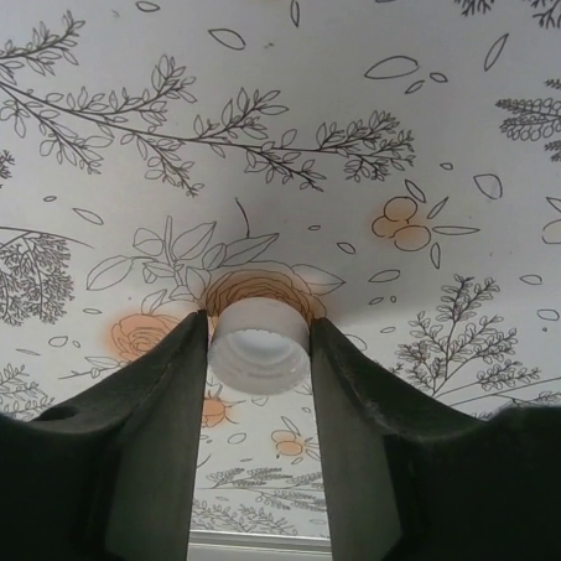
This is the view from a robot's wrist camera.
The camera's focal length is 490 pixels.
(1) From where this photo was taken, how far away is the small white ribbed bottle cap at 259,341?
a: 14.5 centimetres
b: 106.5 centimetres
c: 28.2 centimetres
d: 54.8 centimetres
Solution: a
